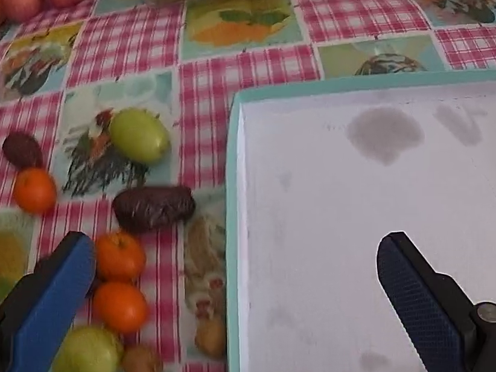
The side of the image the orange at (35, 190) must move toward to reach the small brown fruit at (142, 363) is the right.
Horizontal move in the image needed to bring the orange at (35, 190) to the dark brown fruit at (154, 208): right.
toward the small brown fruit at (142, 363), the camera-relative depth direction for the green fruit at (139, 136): closer
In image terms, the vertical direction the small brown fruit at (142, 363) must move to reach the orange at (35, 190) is up.
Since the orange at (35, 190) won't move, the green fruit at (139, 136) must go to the left in the image to meet it.
